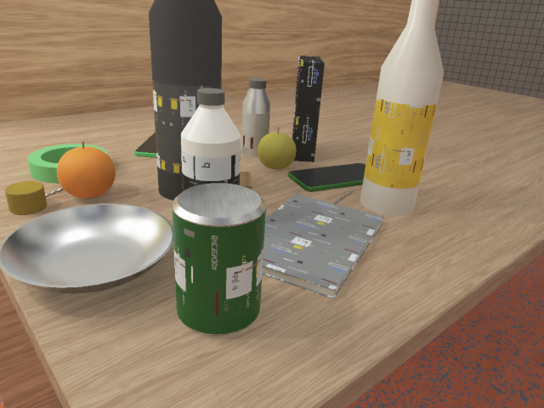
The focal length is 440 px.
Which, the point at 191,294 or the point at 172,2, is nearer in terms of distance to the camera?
the point at 191,294

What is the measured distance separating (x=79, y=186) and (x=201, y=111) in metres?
0.199

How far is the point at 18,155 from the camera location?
0.715 metres

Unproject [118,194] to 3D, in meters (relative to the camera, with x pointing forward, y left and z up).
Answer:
(0.602, 0.212, 0.014)

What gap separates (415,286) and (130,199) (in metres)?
0.378

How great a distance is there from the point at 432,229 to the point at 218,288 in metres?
0.336

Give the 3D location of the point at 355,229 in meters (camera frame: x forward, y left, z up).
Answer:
(0.524, -0.101, -0.031)

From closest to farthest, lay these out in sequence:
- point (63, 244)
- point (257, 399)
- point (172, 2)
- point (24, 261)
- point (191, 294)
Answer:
point (257, 399)
point (191, 294)
point (24, 261)
point (63, 244)
point (172, 2)

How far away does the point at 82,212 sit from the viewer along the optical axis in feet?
1.608

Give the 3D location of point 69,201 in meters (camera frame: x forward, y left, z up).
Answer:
(0.574, 0.267, 0.004)

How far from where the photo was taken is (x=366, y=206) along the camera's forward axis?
60.7cm

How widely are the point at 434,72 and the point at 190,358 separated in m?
0.416

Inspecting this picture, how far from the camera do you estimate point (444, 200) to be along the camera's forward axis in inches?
25.59

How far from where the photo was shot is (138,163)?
712mm

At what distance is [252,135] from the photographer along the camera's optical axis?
758 mm

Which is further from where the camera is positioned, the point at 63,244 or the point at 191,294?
the point at 63,244

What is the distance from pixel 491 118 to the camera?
46.20 inches

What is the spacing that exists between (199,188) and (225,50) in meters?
0.885

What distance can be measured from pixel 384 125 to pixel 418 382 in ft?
3.641

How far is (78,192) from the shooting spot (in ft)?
1.825

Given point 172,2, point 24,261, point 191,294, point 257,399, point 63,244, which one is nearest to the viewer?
point 257,399

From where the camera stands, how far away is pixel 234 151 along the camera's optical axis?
48.4 cm

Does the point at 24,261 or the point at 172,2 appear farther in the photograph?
the point at 172,2
